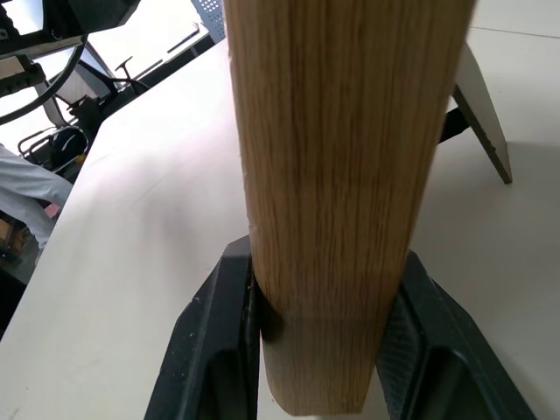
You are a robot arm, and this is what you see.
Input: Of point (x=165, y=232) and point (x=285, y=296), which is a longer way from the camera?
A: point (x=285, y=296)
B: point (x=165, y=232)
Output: B
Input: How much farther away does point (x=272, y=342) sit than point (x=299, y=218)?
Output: 2.0 centimetres
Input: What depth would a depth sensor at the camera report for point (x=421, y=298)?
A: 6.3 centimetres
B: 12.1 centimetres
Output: A
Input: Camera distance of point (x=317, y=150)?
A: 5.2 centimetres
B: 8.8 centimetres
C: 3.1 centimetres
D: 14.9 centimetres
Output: A
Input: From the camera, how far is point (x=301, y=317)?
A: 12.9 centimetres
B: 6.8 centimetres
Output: B
